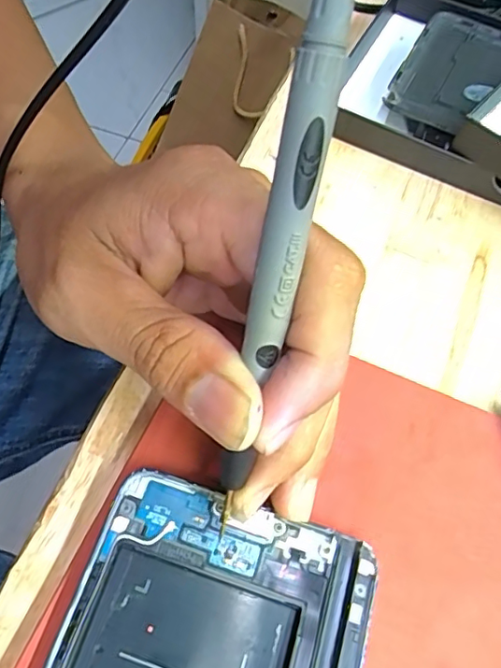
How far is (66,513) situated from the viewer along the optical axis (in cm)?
17.3

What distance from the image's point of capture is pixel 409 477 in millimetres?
178

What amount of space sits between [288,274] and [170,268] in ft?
0.136

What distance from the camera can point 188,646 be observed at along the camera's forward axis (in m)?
0.151

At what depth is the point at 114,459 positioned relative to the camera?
182mm

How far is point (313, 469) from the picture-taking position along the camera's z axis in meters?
0.161

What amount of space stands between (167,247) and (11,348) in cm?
29.1

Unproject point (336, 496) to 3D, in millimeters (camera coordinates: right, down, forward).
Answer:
(26, 49, 172)

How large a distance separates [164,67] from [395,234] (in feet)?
3.910

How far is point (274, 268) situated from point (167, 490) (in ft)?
0.274

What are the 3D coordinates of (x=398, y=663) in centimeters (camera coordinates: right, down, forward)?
(4.0, 8.8, 15.4)

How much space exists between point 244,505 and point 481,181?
0.167 m

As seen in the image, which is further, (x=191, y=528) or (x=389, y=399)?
(x=389, y=399)

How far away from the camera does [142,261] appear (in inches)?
5.80

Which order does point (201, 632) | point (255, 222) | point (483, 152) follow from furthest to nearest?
point (483, 152) > point (201, 632) > point (255, 222)

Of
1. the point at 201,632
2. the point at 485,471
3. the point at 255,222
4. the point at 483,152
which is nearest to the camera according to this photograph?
the point at 255,222

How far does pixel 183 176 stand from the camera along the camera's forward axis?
0.439 ft

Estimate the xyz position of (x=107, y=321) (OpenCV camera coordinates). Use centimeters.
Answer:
(-3.6, -0.3, 14.0)

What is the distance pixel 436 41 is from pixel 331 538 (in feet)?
0.761

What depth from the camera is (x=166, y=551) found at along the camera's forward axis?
16.1cm

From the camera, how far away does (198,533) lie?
0.163 metres

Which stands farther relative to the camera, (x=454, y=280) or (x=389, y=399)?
(x=454, y=280)

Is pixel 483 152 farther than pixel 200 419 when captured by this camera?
Yes
